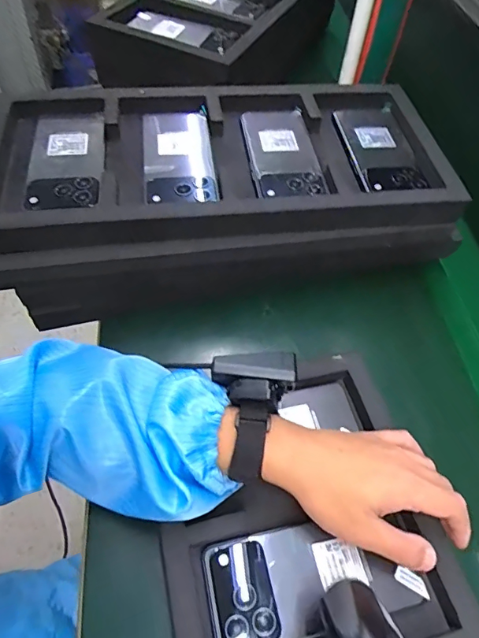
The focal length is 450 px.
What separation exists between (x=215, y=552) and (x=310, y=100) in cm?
51.8

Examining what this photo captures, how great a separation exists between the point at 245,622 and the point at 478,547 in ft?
0.673

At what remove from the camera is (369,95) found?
1.860 ft

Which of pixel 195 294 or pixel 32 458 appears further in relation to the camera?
pixel 195 294

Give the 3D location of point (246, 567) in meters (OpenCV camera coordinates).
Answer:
(0.006, 0.193, 0.346)

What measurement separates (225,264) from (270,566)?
0.273 metres

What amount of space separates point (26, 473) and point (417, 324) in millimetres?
411

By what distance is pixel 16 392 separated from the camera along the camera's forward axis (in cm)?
31.0

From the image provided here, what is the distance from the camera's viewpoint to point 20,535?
1.067 m

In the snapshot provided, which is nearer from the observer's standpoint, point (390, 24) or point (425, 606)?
point (425, 606)

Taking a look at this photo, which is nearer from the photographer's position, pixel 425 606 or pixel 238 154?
pixel 425 606

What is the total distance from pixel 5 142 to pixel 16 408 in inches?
12.25

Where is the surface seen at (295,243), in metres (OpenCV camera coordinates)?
(0.056, -0.076, 0.449)

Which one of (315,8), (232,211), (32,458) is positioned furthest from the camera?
(315,8)

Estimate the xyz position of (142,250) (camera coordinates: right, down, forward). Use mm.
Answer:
(-94, -66, 434)

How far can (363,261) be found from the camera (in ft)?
1.548

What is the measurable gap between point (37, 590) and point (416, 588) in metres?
0.404

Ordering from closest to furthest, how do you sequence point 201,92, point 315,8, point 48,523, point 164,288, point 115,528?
point 115,528
point 164,288
point 201,92
point 315,8
point 48,523

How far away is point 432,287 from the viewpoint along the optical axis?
51.6 centimetres

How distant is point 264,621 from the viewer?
1.063 feet

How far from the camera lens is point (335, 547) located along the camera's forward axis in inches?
14.04

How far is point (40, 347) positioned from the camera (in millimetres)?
365

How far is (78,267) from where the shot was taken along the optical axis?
1.385ft
